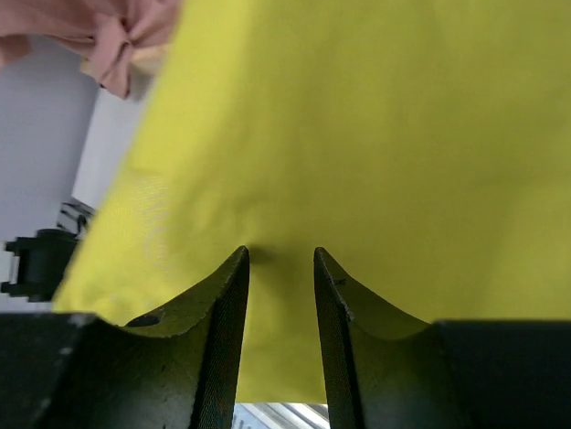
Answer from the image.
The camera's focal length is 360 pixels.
camera-nearest of the spot at (99, 134) and the spot at (283, 172) = spot at (283, 172)
camera-nearest of the spot at (81, 410) and the spot at (258, 314) = spot at (81, 410)
measured depth of the spot at (334, 131) (centimeters) = 16.7
depth to the spot at (236, 171) (centimeters) = 16.4
